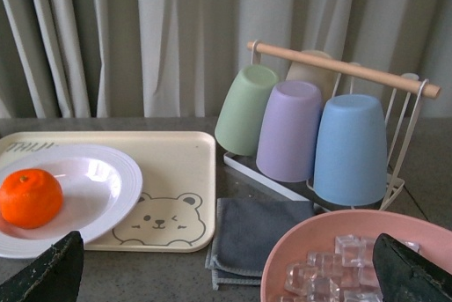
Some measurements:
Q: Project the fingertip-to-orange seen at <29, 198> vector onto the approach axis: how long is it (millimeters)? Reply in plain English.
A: The approach-axis offset between the TCP and the orange seen at <29, 198> is 250 mm.
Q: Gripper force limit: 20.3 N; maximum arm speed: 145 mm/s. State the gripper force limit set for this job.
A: 20.3 N
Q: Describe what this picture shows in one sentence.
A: A gripper's camera looks over a grey surface holding an orange fruit on a white plate, a cream tray with a bear design, pastel cups on a rack, a folded grey cloth and a pink dish of clear cubes.
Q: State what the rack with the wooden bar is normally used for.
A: Holding or drying cups
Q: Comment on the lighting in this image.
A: The lighting is soft and fairly even, with no harsh glare.
